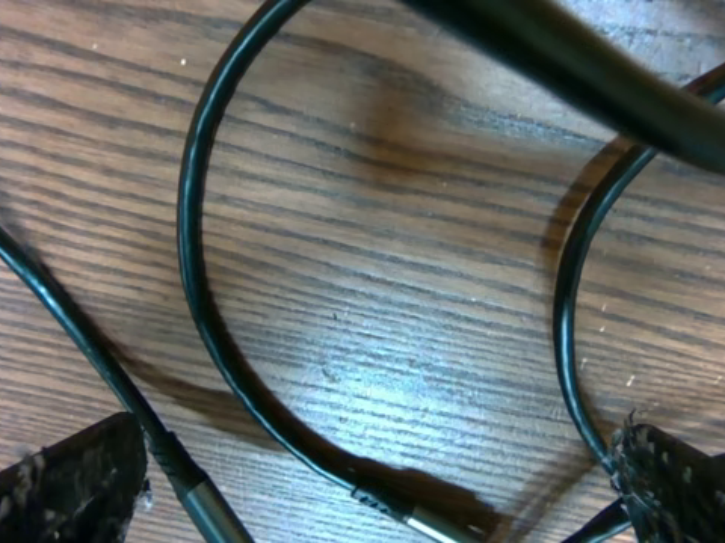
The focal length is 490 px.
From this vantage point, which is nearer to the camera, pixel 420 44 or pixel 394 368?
pixel 420 44

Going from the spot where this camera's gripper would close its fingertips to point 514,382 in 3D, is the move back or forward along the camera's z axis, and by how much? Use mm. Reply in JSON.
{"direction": "forward", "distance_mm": 25}

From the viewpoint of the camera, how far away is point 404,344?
120 millimetres

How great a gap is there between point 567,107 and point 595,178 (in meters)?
0.016

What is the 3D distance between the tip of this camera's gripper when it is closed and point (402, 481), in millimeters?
46

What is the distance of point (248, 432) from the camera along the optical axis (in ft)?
0.442

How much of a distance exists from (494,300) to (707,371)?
55 mm

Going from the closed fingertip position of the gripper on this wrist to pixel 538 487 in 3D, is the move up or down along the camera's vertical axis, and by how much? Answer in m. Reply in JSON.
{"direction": "down", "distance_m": 0.025}

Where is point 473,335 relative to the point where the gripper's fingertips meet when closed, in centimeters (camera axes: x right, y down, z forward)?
(2.2, -1.8, 2.2)

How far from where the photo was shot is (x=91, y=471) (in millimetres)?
82

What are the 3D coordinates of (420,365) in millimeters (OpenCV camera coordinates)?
(15, 23, 122)

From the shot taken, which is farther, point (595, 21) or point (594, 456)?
point (594, 456)

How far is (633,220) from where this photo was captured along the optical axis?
0.340 ft

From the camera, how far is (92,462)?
0.082m

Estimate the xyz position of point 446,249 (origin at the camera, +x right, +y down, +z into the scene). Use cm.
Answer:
(1.9, -0.5, 11.1)

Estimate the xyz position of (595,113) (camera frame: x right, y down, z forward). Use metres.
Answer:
(0.048, -0.032, 0.097)

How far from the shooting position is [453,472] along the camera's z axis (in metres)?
0.131

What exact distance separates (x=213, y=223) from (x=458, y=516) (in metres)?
0.103

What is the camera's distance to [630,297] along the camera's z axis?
0.109 m

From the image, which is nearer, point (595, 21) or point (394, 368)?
point (595, 21)

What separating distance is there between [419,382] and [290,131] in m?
0.067

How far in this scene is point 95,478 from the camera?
0.273 feet

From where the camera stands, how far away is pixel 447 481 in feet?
0.435

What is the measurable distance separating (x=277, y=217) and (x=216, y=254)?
0.70 inches
